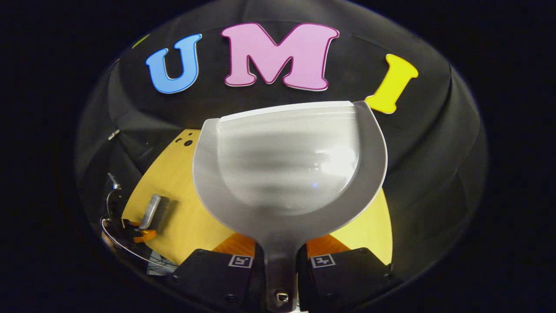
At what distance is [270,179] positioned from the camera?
151 millimetres

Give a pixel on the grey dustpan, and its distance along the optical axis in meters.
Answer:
(289, 169), 0.150 meters

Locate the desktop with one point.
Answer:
(182, 217)

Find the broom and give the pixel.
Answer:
[150,212]

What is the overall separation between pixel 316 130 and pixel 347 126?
0.128 feet

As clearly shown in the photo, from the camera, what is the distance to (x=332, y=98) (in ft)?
0.979

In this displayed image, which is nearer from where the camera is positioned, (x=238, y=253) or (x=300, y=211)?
(x=238, y=253)

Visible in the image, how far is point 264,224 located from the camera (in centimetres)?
12.1

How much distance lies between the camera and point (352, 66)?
20.3cm

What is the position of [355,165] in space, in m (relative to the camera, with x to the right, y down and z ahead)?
(0.085, 0.007, 0.136)

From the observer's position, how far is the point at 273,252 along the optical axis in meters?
0.085

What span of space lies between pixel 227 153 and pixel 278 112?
0.278 feet

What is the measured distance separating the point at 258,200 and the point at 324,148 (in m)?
0.097

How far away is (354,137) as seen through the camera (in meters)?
0.141

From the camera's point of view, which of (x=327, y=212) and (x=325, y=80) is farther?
(x=325, y=80)

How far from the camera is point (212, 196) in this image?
0.425 ft

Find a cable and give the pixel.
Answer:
(129, 250)

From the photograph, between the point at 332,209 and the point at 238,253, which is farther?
the point at 332,209

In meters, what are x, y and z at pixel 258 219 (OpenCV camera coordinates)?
(-0.021, 0.068, 0.127)

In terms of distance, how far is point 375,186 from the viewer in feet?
0.321

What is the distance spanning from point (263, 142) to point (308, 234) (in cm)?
12.0
